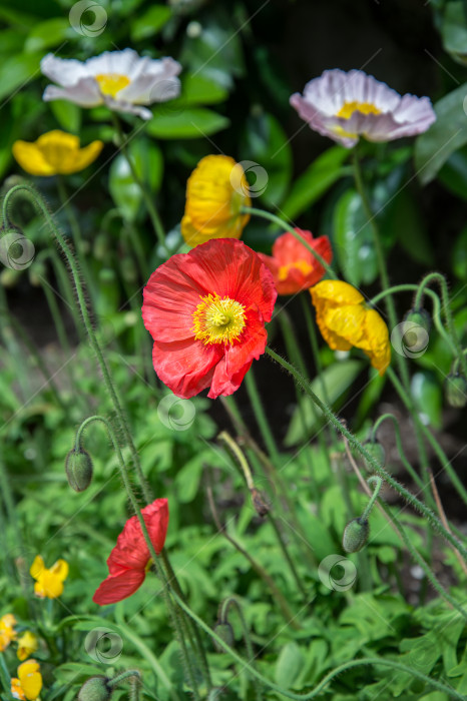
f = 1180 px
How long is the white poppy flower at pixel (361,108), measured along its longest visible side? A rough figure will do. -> 7 cm
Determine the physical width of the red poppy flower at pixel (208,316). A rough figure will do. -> 7 cm
